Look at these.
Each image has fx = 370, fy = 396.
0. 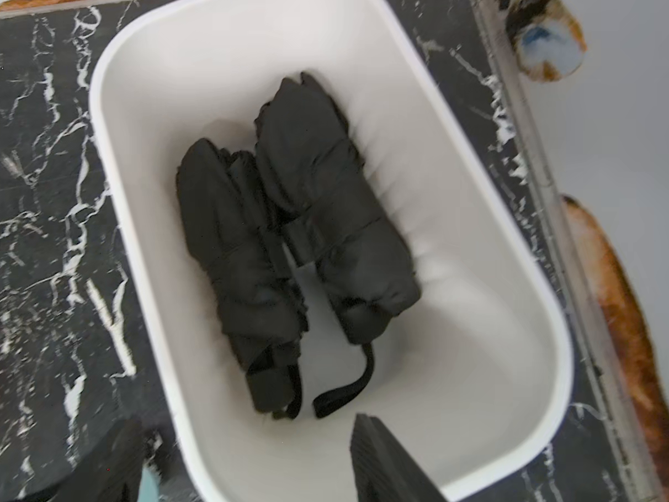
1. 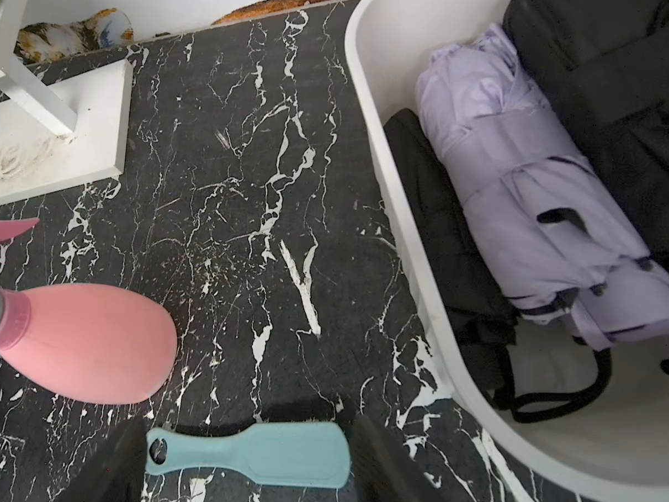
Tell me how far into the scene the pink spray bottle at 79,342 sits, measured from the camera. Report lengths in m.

0.208 m

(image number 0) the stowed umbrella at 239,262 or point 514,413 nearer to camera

Point 514,413

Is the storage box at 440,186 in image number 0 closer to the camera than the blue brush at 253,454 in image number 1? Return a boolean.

True

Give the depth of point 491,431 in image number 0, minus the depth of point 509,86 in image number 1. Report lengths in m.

-0.047 m

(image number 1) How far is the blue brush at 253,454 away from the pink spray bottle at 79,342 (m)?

0.138 m

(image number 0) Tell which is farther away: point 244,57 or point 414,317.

Point 414,317

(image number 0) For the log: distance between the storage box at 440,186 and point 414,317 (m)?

0.096 m

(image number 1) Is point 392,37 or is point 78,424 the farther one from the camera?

Point 78,424

